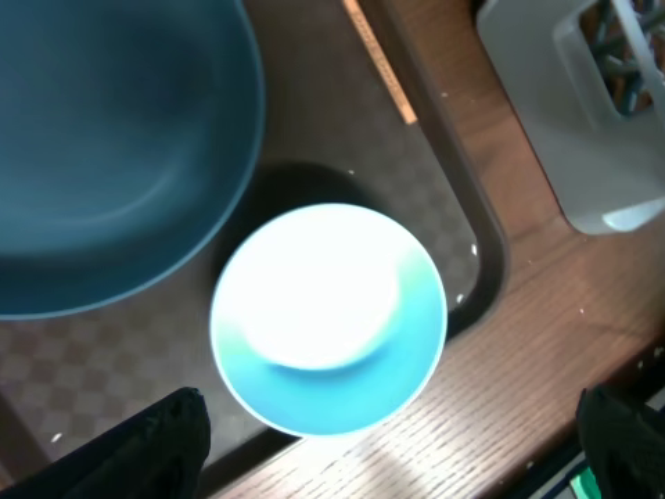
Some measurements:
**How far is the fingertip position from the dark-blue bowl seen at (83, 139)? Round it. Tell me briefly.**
The distance separating the dark-blue bowl seen at (83, 139) from the fingertips is 9in.

